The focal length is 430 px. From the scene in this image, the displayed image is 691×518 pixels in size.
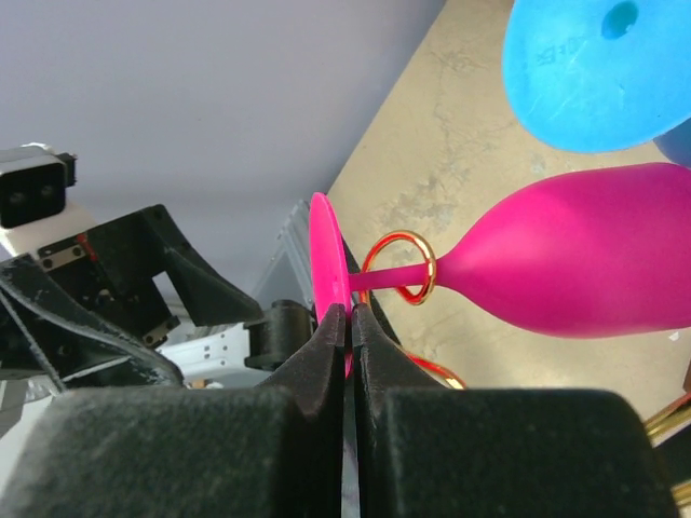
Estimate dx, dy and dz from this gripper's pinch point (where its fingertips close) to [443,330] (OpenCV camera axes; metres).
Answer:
(0.105, 0.060, 0.337)

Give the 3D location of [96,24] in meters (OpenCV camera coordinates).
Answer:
(-0.292, -0.274, 0.477)

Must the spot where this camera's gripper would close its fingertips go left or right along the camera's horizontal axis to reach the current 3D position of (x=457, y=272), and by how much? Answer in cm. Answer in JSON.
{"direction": "right", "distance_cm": 4.5}

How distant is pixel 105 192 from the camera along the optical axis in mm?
619

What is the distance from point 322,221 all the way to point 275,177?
0.569 m

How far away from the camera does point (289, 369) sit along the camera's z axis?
0.088m

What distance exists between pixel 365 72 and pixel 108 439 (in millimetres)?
678

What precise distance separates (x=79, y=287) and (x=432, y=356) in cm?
35.9

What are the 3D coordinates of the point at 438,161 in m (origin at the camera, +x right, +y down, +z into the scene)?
(0.108, -0.130, 0.531)

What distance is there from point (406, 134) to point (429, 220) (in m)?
0.139

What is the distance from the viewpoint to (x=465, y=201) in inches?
19.22

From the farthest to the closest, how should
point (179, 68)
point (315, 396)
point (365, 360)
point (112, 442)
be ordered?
point (179, 68) → point (365, 360) → point (315, 396) → point (112, 442)

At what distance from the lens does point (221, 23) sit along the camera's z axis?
0.524m

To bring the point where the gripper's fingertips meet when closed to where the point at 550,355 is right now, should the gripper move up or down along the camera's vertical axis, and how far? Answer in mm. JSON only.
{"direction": "down", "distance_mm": 67}

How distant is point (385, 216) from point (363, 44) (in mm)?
252

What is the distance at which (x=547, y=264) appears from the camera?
0.541ft

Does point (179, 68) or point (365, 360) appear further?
point (179, 68)

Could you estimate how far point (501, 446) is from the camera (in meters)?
0.032

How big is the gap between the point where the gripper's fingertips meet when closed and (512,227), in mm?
78

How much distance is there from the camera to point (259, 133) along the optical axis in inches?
25.42

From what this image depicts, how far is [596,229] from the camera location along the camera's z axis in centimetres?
16.2

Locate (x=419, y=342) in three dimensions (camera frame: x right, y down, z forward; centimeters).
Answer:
(8.0, 9.4, 51.1)

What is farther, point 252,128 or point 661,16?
point 252,128

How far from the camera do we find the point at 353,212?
656 mm

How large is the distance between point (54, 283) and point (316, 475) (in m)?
0.255

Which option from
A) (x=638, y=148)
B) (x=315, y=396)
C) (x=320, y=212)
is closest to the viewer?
(x=315, y=396)

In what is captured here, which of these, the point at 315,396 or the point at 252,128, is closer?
the point at 315,396
